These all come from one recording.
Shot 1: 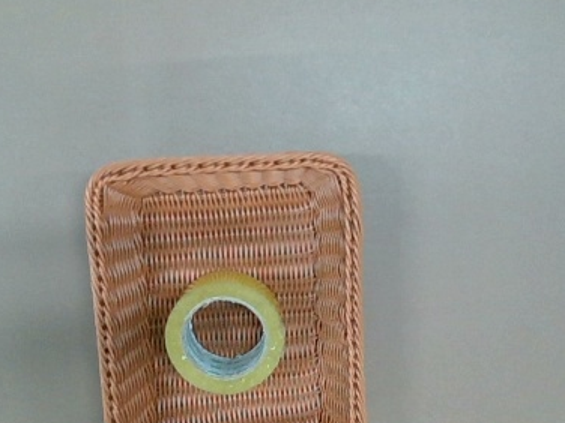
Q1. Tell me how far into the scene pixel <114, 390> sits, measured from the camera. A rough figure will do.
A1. 54 cm

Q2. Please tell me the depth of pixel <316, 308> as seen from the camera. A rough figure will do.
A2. 58 cm

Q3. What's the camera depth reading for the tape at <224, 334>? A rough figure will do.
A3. 59 cm

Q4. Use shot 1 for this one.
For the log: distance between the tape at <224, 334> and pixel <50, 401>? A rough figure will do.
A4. 19 cm

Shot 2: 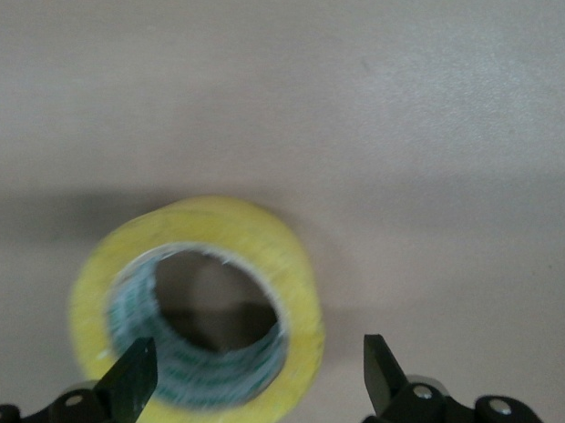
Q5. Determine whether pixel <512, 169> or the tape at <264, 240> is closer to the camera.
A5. the tape at <264, 240>

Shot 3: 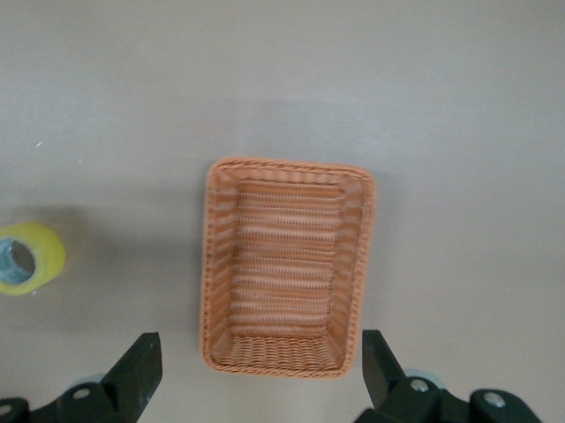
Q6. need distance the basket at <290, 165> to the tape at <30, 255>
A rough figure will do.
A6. 45 cm

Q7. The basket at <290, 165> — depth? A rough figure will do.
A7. 50 cm

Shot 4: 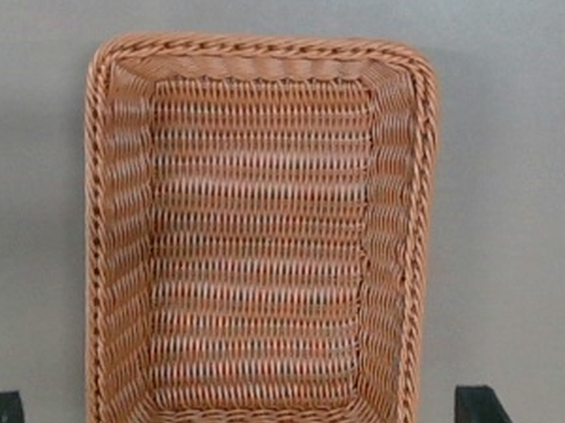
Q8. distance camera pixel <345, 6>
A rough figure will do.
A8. 54 cm

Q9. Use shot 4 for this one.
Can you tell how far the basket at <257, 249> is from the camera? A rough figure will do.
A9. 58 cm

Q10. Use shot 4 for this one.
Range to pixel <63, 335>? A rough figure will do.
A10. 60 cm

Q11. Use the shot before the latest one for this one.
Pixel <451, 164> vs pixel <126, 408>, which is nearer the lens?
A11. pixel <126, 408>

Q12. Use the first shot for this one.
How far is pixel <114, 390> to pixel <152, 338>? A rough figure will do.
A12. 7 cm

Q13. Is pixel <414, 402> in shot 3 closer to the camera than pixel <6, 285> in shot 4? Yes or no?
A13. yes

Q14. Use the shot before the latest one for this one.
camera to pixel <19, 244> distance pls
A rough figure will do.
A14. 55 cm

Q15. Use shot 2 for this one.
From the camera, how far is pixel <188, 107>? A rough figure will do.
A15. 17 cm

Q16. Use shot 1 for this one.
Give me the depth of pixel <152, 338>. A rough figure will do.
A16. 59 cm

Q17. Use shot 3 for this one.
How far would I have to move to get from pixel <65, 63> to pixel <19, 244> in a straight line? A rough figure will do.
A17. 30 cm

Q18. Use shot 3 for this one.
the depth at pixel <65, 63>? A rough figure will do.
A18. 52 cm

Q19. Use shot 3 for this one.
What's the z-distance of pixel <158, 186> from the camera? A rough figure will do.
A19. 55 cm

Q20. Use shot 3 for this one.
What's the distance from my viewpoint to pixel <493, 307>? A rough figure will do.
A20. 58 cm

